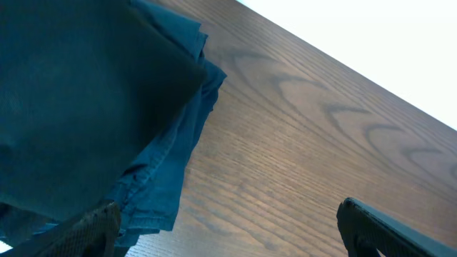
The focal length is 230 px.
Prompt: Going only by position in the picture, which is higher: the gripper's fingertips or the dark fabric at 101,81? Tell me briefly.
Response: The dark fabric at 101,81 is higher in the picture.

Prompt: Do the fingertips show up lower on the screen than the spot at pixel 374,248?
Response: No.

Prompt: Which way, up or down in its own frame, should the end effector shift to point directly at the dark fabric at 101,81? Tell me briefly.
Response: It's up in the gripper's frame.

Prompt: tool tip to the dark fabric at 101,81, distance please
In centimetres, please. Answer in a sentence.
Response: The dark fabric at 101,81 lies roughly 15.1 cm from the fingertips.

